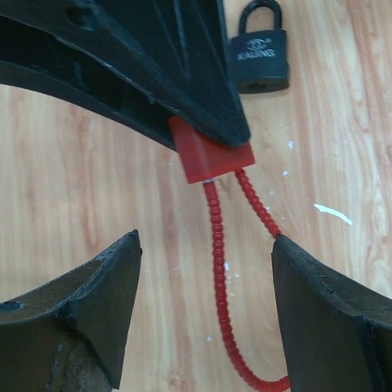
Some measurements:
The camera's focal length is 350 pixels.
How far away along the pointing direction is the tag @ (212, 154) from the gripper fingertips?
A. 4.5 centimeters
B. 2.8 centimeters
B
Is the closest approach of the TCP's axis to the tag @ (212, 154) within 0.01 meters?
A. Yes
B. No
B
